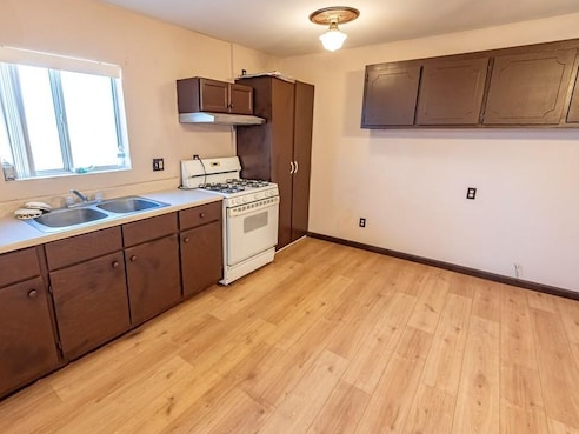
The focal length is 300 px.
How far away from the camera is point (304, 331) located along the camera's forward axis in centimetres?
229

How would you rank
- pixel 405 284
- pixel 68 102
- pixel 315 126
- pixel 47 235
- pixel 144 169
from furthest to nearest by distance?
pixel 315 126 → pixel 405 284 → pixel 144 169 → pixel 68 102 → pixel 47 235

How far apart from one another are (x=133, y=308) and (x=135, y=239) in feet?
1.65

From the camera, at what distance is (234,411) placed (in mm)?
1621

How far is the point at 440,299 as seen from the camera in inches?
111

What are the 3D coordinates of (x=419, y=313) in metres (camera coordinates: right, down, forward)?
(1.05, 0.79, 2.60)

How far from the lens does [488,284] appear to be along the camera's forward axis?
3.15 m

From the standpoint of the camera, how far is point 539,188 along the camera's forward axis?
9.33ft

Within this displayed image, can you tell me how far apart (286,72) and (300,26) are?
4.27ft

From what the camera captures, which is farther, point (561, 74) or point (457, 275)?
point (457, 275)

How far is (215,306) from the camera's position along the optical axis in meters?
2.52

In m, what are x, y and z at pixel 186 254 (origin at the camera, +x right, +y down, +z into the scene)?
(-0.85, 0.30, 2.40)

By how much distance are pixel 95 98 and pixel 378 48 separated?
9.28 ft

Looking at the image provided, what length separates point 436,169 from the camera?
3.25 metres

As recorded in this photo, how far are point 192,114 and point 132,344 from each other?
6.41ft

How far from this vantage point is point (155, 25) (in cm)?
244

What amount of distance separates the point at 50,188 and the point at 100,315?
38.3 inches

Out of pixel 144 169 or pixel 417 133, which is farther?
pixel 417 133

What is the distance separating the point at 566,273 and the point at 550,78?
1.70 meters

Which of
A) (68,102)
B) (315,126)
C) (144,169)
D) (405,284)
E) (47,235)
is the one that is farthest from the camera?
(315,126)

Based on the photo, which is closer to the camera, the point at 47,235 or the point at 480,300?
the point at 47,235

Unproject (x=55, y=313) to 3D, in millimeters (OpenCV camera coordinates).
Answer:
(-1346, 552, 1639)

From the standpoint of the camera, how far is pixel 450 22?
2633 millimetres
